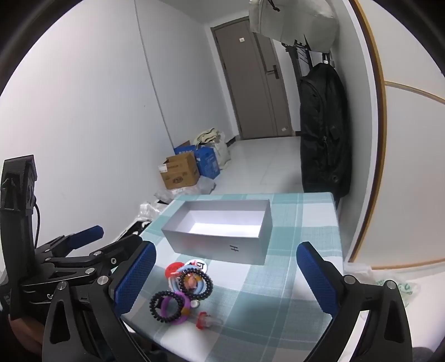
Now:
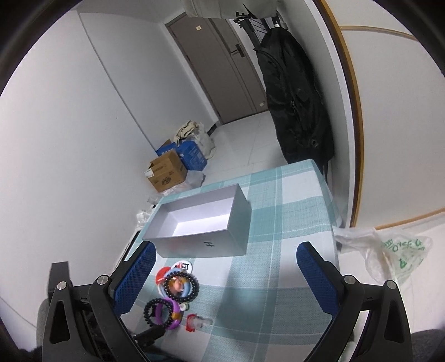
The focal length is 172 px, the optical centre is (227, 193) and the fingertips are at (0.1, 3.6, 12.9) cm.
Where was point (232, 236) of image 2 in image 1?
[259, 245]
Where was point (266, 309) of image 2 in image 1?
[278, 315]
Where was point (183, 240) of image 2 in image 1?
[203, 239]
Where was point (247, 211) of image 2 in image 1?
[270, 226]
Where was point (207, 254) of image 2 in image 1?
[225, 258]
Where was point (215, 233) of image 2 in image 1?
[243, 239]
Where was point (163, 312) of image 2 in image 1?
[169, 306]
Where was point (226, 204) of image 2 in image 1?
[250, 216]
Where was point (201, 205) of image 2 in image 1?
[225, 211]
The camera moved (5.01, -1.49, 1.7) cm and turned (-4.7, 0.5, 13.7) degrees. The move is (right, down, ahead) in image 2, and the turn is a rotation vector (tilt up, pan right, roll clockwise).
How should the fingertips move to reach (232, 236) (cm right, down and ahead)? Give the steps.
Same point in image 1: (259, 245)
Lens distortion: too large to triangulate
Depth by eye: about 21.5 cm
Right of the camera = (x - centre x) * depth / focal length = (232 - 227) * 21.5 / 172 = 0.6 cm
Down from the camera = (y - centre y) * depth / focal length = (236 - 193) * 21.5 / 172 = 5.4 cm
From the fingertips = (right, down, depth) - fingertips = (0.6, 5.4, 21.5) - (0.1, 3.6, 12.9) = (0.5, 1.8, 8.6) cm
Between the fingers? no
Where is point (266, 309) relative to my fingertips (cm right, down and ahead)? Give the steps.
Same point in image 1: (278, 315)
Lens distortion: too large to triangulate
Depth by eye: about 16.4 cm
Right of the camera: about 4.5 cm
Down from the camera: about 13.6 cm
From the fingertips = (right, down, depth) - fingertips = (4.5, 13.6, 16.4) - (0.1, 3.6, 12.9) = (4.4, 10.0, 3.5) cm
Between the fingers? no
